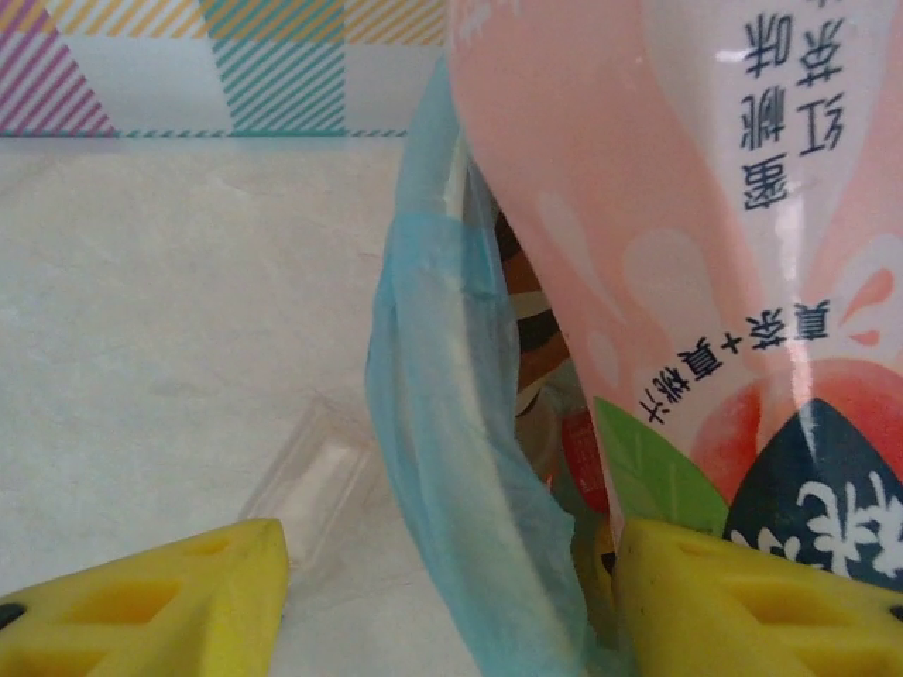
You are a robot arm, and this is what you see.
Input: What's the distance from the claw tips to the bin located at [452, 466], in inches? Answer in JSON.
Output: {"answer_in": 0.7}
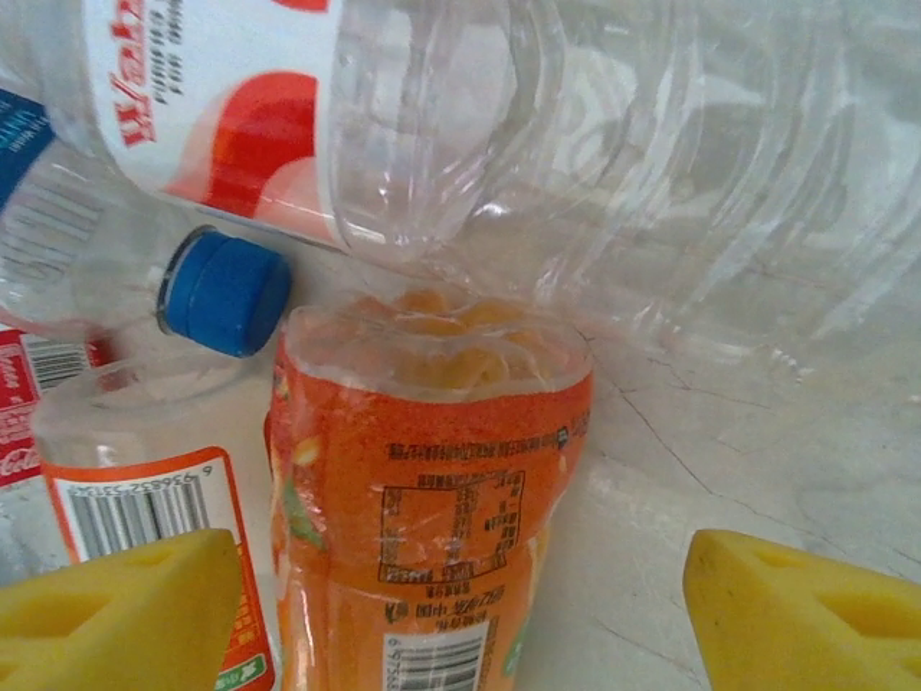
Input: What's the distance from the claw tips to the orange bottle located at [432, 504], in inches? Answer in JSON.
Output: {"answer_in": 0.5}
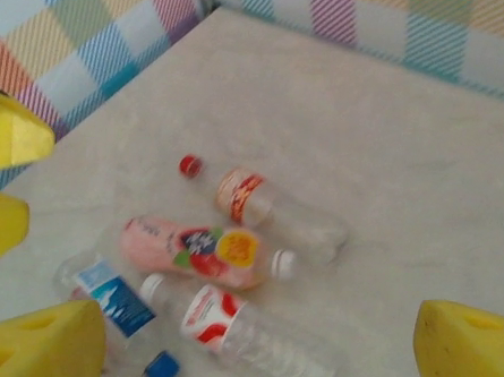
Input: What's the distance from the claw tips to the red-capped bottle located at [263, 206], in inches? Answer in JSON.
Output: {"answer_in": 16.3}
